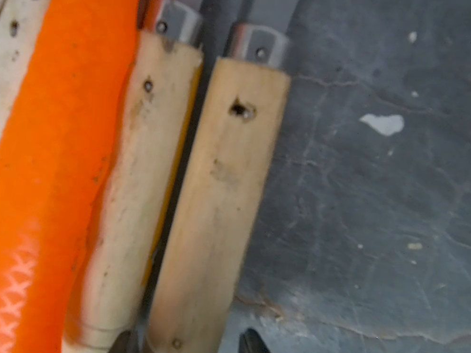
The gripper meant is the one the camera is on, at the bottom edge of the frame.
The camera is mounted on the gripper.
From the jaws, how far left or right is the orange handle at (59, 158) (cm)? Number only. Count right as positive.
-3
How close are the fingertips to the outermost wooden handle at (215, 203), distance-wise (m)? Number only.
0.04
